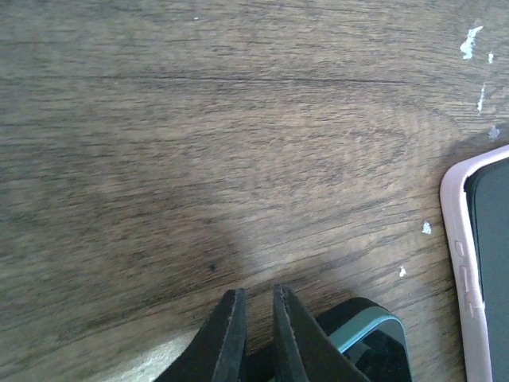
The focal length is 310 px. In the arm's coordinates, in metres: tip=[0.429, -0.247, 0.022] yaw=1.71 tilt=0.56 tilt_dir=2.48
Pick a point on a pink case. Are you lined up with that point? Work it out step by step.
Pink case: at (453, 195)
Where the gripper would land: (245, 294)
Error right in the image ≈ 0.094 m
Error up in the image ≈ 0.031 m
Image right, in the arm's axes = (cos(yaw), sin(yaw)) = (cos(1.71), sin(1.71)) = (-0.139, 0.990)
Image up, in the arm's axes = (-sin(yaw), cos(yaw)) = (-0.990, -0.139)
Move = error right × image right + error up × image up = 0.094 × (-0.139, 0.990) + 0.031 × (-0.990, -0.139) = (-0.044, 0.089) m
Goal = tip + move = (0.429, -0.247) + (-0.044, 0.089) = (0.385, -0.158) m
Length of the move = √((-0.044)² + 0.089²) = 0.099 m
Lined up (within 0.02 m)? 0.099 ≥ 0.02, so no
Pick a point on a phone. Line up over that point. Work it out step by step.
Phone: at (474, 189)
Where the gripper would land: (245, 294)
Error right in the image ≈ 0.100 m
Error up in the image ≈ 0.034 m
Image right, in the arm's axes = (cos(yaw), sin(yaw)) = (cos(1.71), sin(1.71)) = (-0.139, 0.990)
Image up, in the arm's axes = (-sin(yaw), cos(yaw)) = (-0.990, -0.139)
Move = error right × image right + error up × image up = 0.100 × (-0.139, 0.990) + 0.034 × (-0.990, -0.139) = (-0.048, 0.094) m
Goal = tip + move = (0.429, -0.247) + (-0.048, 0.094) = (0.381, -0.153) m
Length of the move = √((-0.048)² + 0.094²) = 0.106 m
Already lined up (within 0.02 m)? 0.106 ≥ 0.02, so no
